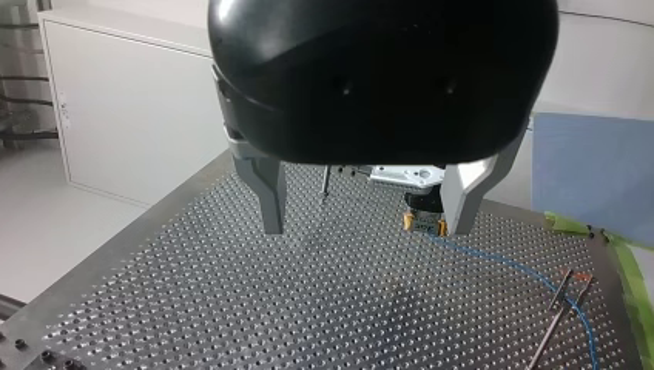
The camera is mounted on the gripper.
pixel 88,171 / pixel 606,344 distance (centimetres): 196.9
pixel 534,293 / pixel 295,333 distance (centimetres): 40.2
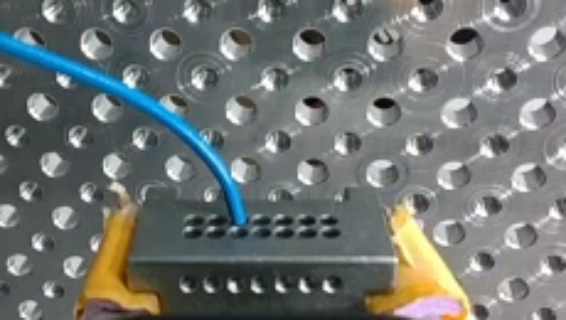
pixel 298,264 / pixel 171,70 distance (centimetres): 10.3
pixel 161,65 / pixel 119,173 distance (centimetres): 4.1
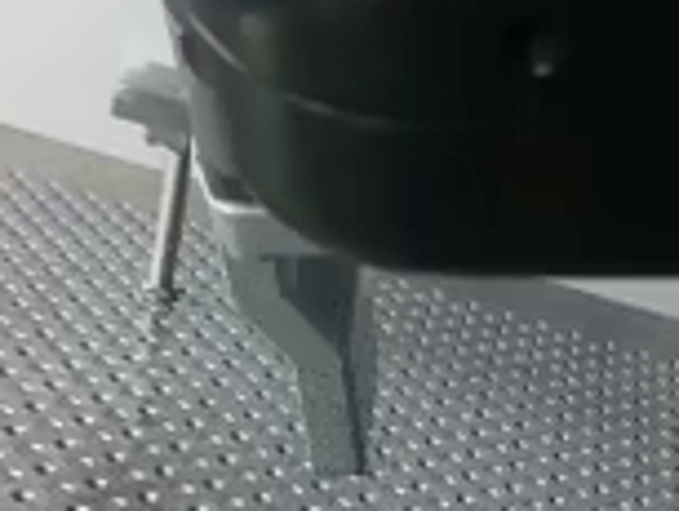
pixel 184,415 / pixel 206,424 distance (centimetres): 1.1
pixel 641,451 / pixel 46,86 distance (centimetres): 84.0
